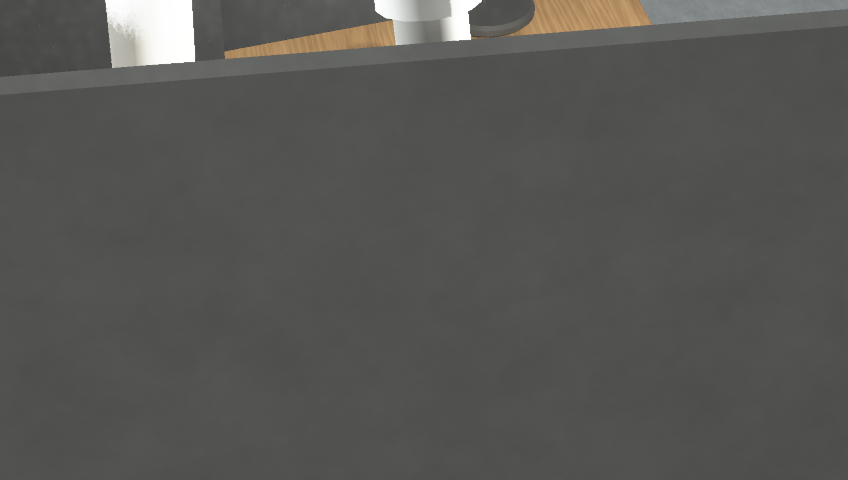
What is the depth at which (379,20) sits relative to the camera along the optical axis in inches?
74.55

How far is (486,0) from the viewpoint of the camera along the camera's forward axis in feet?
7.112

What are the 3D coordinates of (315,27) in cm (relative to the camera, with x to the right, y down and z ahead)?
(-12.9, -25.2, 186.6)

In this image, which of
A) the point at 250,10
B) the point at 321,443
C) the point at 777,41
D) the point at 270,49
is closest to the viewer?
the point at 777,41

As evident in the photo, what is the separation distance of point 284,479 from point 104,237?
26.3cm

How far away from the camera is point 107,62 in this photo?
5.877 ft

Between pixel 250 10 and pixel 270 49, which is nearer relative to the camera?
pixel 250 10

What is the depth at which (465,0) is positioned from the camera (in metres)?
1.052

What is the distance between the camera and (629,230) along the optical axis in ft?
3.518

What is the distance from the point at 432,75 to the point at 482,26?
116.8 cm

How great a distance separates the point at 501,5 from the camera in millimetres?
2163

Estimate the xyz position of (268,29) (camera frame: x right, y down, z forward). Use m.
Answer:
(-0.182, -0.247, 1.844)

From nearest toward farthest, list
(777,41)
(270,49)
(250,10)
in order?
1. (777,41)
2. (250,10)
3. (270,49)

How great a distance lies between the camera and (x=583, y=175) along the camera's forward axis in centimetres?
103.6

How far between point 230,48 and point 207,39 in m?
0.054

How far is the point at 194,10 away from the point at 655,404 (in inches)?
32.14

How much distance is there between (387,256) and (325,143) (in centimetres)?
10.4

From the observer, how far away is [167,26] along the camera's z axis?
1341mm

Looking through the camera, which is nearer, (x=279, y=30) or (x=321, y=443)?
(x=321, y=443)

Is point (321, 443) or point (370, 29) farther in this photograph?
point (370, 29)

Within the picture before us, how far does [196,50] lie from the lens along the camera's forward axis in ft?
5.885

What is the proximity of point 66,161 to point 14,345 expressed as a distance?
0.153 m

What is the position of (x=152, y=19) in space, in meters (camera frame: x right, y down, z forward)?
(-0.230, -0.186, 1.330)
